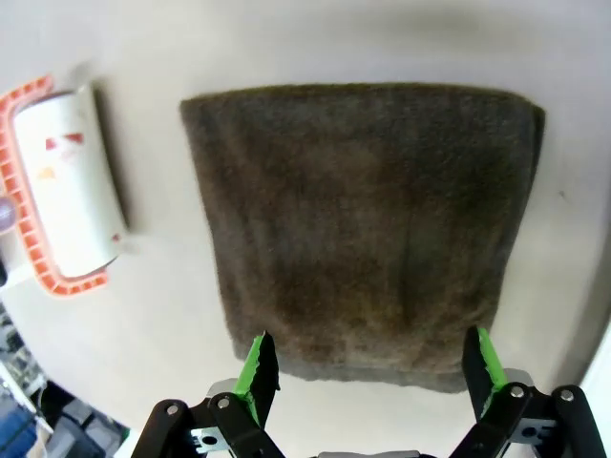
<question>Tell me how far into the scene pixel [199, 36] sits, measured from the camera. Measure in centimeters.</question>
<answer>Close to 15 centimeters.</answer>
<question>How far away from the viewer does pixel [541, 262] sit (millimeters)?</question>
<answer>Its depth is about 135 millimeters.</answer>
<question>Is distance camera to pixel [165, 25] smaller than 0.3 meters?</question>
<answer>Yes</answer>
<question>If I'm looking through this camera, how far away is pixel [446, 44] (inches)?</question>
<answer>Roughly 4 inches.</answer>
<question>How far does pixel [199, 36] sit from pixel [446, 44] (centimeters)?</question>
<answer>11 centimeters</answer>
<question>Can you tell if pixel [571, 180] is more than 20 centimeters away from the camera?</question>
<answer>No</answer>
